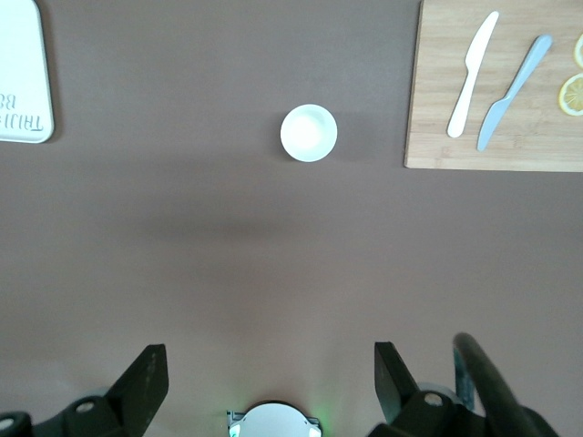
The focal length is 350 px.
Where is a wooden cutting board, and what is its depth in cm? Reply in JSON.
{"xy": [535, 138], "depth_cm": 53.3}
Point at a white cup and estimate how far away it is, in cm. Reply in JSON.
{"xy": [308, 127], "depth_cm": 49.9}
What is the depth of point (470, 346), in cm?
12.3
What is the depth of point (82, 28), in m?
0.524
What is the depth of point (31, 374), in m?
0.712
